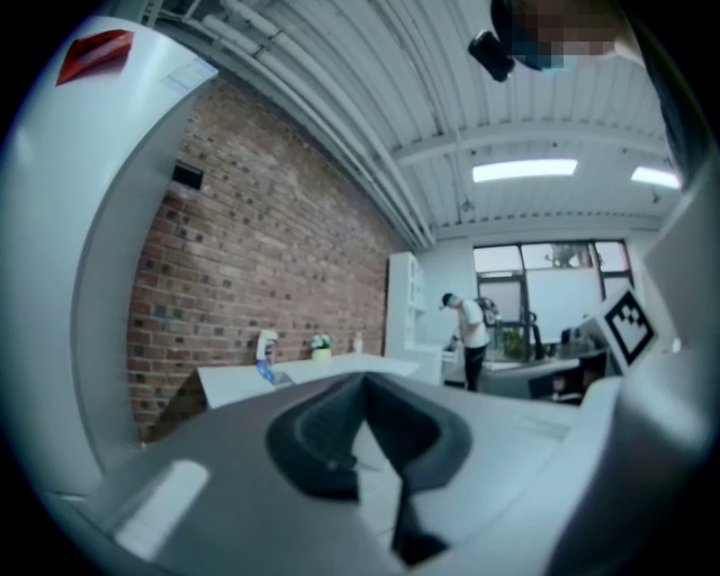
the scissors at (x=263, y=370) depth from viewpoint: 0.5 m
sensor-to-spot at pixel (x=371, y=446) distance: 0.3 m
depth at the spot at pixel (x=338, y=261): 1.4 m
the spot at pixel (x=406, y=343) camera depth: 1.8 m
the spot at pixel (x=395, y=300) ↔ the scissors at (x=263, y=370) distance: 1.6 m
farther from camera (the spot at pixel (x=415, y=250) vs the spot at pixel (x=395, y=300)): the spot at pixel (x=415, y=250)
